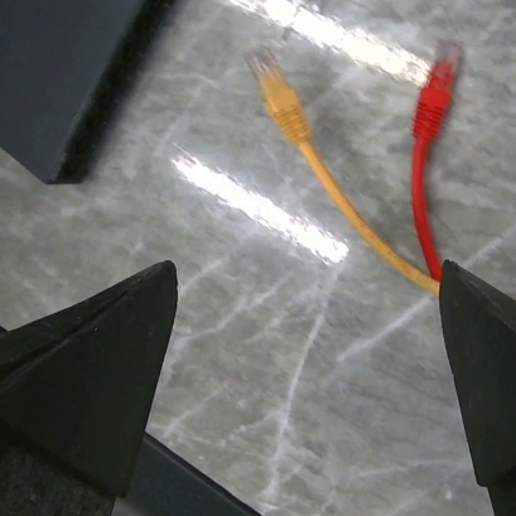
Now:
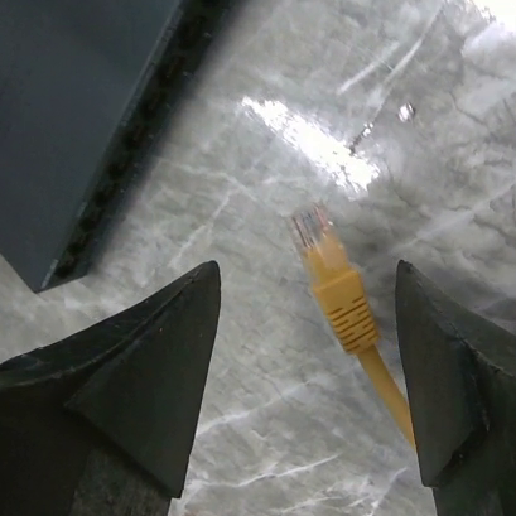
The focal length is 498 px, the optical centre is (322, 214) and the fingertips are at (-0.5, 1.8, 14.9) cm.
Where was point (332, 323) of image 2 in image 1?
[279, 125]
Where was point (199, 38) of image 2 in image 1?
out of view
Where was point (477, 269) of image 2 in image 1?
[371, 100]
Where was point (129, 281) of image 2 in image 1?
[120, 177]
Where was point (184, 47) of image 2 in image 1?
out of view
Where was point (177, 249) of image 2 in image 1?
[160, 140]
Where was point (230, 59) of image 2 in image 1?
out of view
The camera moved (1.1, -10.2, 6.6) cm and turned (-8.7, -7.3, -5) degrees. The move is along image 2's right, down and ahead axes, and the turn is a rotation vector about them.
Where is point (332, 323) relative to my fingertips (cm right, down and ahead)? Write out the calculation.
In image 1: (279, 125)
Lens distortion: small
With the camera's turn undone = (279, 125) rotated by (8.7, 7.3, 5) degrees = (354, 44)
Disparity in y = 44 - 323 = -279 px
Pixels from centre = 44 - 214 = -170 px
Depth = (focal length * move down - pixels from centre * move ahead) / disparity = (498 * (-10.2) - (-170) * 6.6) / (-279) = (-5079.6 - (-1122)) / (-279) = -3957.6 / (-279) = 14.2 cm
Right of the camera = (x - centre x) * depth / focal length = (332 - 322) * 14.2 / 498 = 0.3 cm
Down from the camera = (y - centre y) * depth / focal length = (323 - 214) * 14.2 / 498 = 3.1 cm
From the fingertips = (right, down, depth) - fingertips = (0.3, 3.1, 14.2) - (-0.5, 1.8, 14.9) = (0.8, 1.3, -0.7) cm
If I closed now, would that point be between the fingertips? yes
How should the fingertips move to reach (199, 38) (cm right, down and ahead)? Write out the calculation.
In image 1: out of view, so can't triangulate
Estimated depth ≈ 17.0 cm
Right of the camera = (x - centre x) * depth / focal length = (199 - 322) * 17.0 / 498 = -4.2 cm
Down from the camera = (y - centre y) * depth / focal length = (38 - 214) * 17.0 / 498 = -6.0 cm
From the fingertips = (right, down, depth) - fingertips = (-4.2, -6.0, 17.0) - (-0.5, 1.8, 14.9) = (-3.7, -7.8, 2.1) cm
If I closed now, would that point be between the fingertips? no
